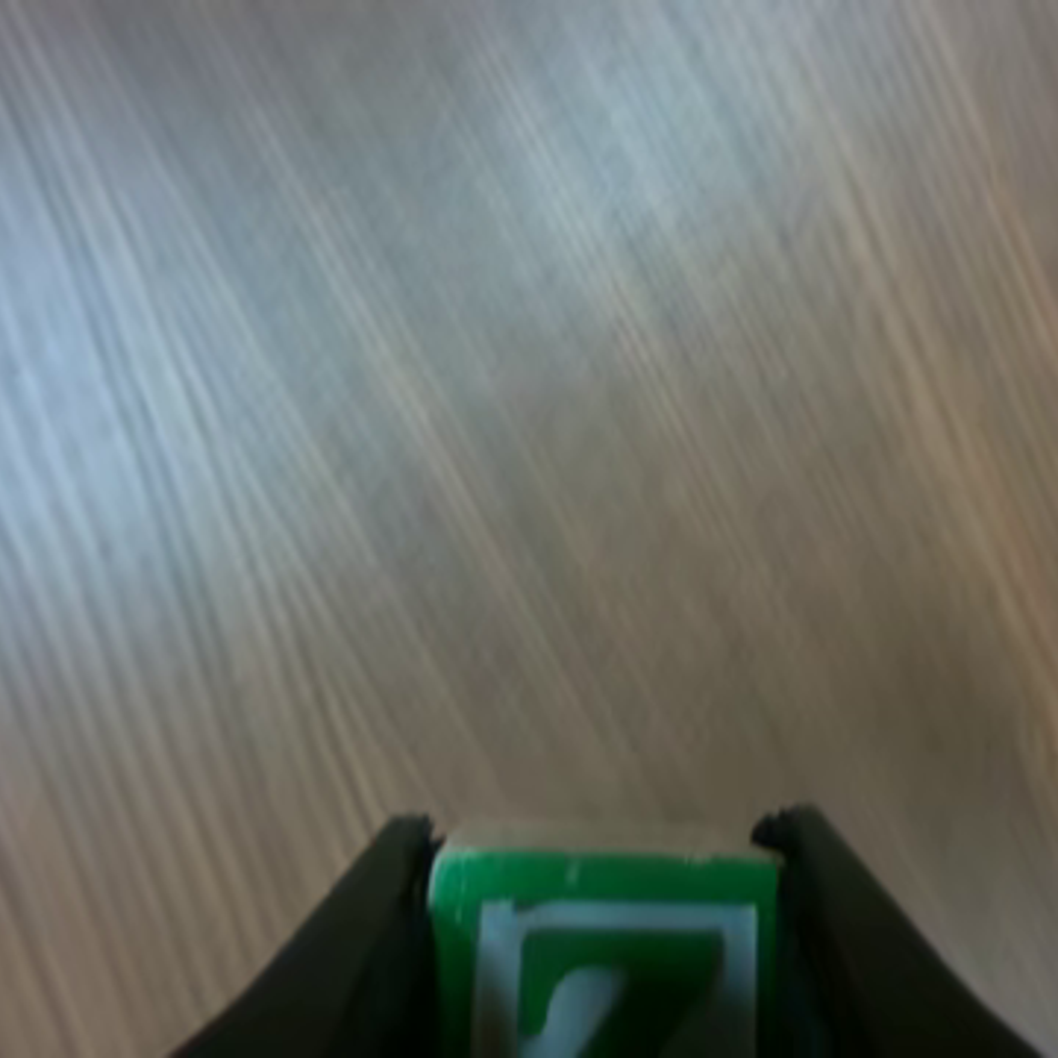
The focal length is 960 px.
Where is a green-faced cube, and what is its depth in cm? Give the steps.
Pixel: (601, 927)
Edges: (436, 941), (774, 941)
Apparent span = 774 - 436 = 338 px
Actual span ~ 2.7 cm
Distance from the camera = focal length * actual span / apparent span = 960 * 2.7 / 338 = 7.7 cm
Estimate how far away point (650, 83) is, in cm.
18.0
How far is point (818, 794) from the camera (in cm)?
18.8
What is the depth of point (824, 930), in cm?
7.0
